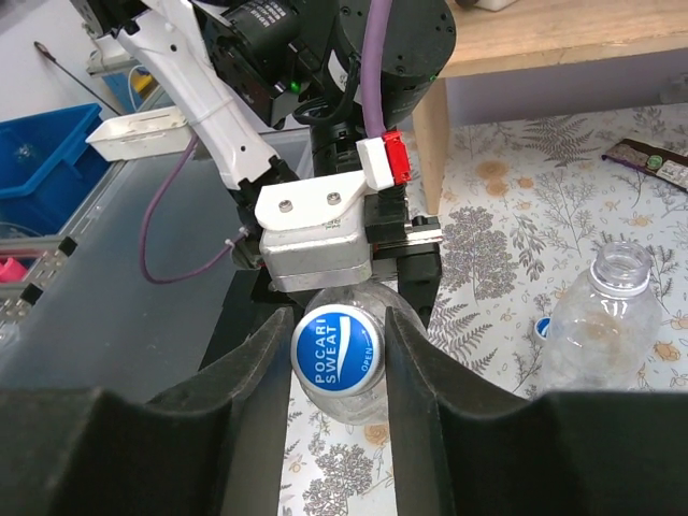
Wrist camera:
If the arm slides the cap at (338, 362) to the left in the image, does that move it away from or toward the bottle at (605, 323)? Answer: away from
If I drag the cap at (338, 362) straight away from the bottle at (605, 323), which way does it move in the image, right or left? Answer: left
In a camera frame with z pointing forward, is the z-offset from the cap at (338, 362) to the bottle at (605, 323) positive or negative? Answer: positive
Which of the cap at (338, 362) or the bottle at (605, 323) would a ball rolled straight from the camera at constant speed take longer to hit, if aimed at each in turn? Answer: the bottle
